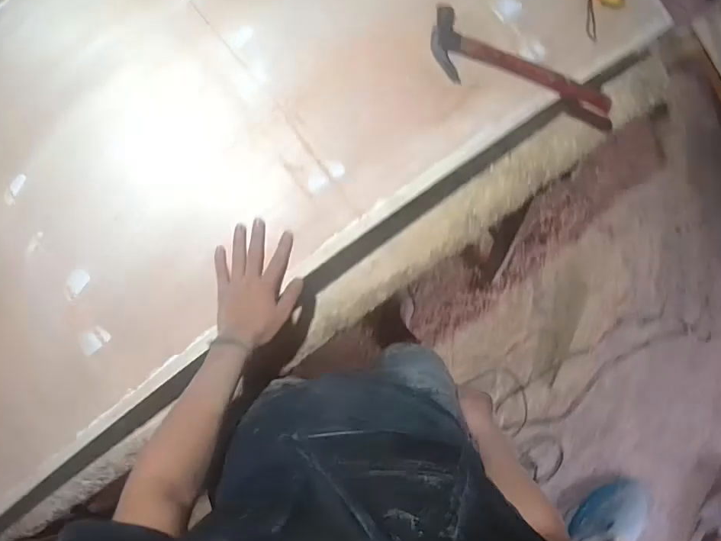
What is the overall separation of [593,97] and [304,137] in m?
0.58

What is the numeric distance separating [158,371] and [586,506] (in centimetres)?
164.0

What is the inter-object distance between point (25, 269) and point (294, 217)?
44.1cm

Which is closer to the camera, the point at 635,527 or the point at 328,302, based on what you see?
the point at 328,302

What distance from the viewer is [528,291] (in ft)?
4.93

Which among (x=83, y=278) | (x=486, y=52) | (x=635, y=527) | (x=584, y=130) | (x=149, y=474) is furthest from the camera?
(x=635, y=527)

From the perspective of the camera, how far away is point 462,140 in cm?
69.7

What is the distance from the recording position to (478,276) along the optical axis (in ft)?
4.85

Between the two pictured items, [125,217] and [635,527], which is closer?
[125,217]

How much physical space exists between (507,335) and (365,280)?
899mm

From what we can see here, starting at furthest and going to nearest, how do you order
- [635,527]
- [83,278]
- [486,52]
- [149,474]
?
[635,527]
[486,52]
[83,278]
[149,474]

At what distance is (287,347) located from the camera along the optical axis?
75.5cm

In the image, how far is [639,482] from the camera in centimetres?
154.0

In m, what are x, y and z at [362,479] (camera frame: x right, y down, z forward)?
(0.003, 0.165, 0.348)

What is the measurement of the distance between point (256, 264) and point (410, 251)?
25.8cm

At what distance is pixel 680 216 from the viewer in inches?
63.16

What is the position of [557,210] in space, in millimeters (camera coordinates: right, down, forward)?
(689, -220, 1535)

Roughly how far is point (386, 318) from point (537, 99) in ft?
2.81

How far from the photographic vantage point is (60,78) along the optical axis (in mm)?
610

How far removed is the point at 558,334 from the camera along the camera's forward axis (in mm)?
1526

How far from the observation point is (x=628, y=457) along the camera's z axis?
5.064 ft

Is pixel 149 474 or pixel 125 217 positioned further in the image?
pixel 125 217

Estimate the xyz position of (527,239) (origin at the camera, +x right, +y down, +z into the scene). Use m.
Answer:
(0.566, -0.110, 1.520)
